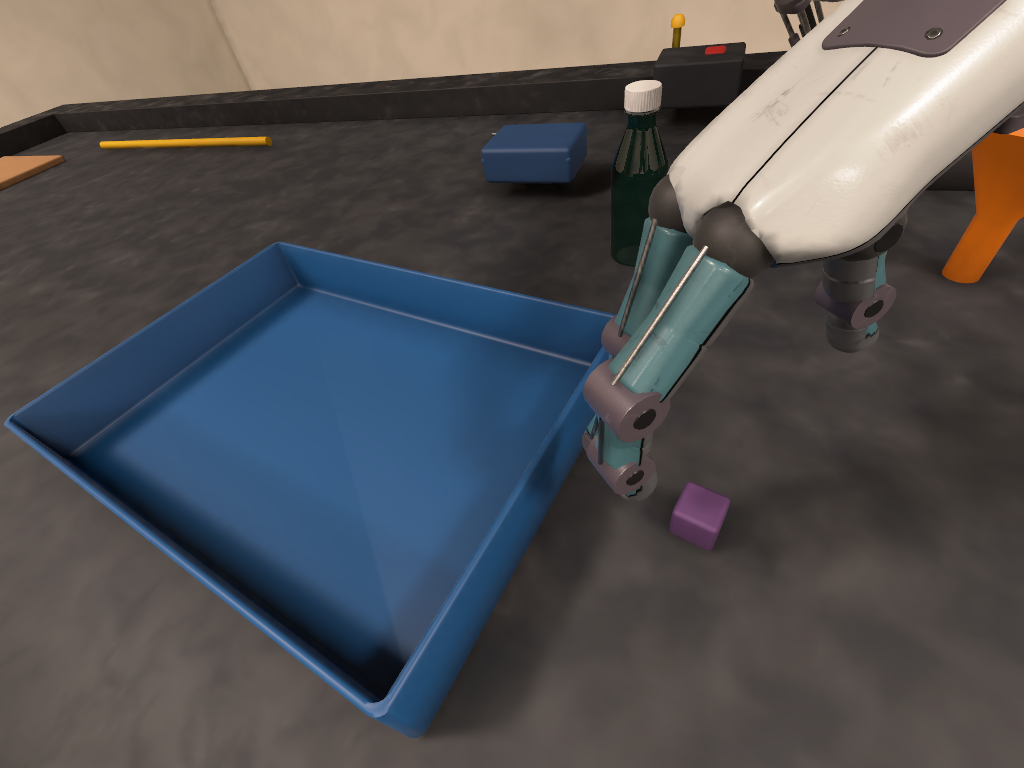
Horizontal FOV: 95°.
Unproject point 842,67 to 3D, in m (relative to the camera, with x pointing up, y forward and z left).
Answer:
(0.084, 0.124, -0.087)

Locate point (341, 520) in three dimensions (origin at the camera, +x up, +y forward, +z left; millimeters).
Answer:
(-94, 323, 117)

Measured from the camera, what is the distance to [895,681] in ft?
0.736

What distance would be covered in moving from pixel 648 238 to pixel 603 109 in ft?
2.648

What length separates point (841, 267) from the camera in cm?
20.5

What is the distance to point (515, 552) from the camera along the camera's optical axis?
0.902ft

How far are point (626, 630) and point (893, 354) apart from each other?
0.298 m

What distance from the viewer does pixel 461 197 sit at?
670 mm

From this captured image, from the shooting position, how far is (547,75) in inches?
34.01

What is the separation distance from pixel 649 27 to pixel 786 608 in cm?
419.9

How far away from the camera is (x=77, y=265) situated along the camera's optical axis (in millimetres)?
696

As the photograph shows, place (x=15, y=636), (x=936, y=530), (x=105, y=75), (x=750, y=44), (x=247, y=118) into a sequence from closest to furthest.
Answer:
(x=936, y=530), (x=15, y=636), (x=247, y=118), (x=750, y=44), (x=105, y=75)

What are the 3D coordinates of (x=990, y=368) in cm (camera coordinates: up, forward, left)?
(1.1, 34.0, -34.5)

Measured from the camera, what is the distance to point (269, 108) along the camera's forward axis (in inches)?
41.99

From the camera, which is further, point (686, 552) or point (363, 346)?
point (363, 346)

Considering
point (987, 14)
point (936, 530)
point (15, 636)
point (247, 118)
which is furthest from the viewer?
point (247, 118)

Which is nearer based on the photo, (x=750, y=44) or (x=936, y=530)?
(x=936, y=530)

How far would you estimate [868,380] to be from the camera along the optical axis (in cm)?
34.8

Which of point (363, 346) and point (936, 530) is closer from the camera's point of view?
point (936, 530)

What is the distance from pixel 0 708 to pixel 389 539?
0.776 feet

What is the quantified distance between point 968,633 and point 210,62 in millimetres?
6060

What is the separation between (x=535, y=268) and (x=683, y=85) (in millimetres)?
412

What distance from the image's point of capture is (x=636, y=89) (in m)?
0.387
